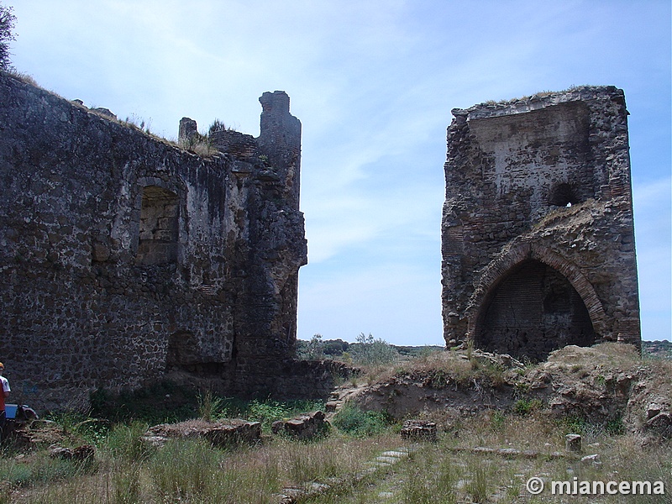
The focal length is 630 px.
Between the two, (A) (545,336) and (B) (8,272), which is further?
(A) (545,336)

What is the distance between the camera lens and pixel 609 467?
705 centimetres

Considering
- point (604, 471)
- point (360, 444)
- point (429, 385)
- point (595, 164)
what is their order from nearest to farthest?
point (604, 471) < point (360, 444) < point (429, 385) < point (595, 164)

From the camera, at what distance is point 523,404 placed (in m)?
10.7

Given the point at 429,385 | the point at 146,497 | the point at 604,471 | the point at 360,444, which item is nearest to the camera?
the point at 146,497

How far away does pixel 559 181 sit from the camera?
51.5 feet

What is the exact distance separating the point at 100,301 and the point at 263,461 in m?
5.84

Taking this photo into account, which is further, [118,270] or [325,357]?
[325,357]

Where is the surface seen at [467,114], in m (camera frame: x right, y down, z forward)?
(3.46, -3.62, 16.73)

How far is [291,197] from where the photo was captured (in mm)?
17391

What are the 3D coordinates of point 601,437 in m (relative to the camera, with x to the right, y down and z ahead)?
(3.93, 2.73, 9.38)

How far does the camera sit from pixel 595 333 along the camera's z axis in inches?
555

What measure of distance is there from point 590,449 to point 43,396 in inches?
339

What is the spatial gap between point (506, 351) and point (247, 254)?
6.90 meters

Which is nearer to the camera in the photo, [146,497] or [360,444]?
[146,497]

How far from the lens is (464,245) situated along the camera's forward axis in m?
16.2

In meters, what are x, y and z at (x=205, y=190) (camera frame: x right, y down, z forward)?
(-3.06, -1.45, 14.90)

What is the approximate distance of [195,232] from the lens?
14.5 meters

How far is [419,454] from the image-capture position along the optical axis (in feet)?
27.1

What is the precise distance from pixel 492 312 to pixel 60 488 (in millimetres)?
12221

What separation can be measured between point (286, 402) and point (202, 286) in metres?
3.26

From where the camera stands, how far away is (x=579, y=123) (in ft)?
51.1

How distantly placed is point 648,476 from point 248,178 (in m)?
12.2
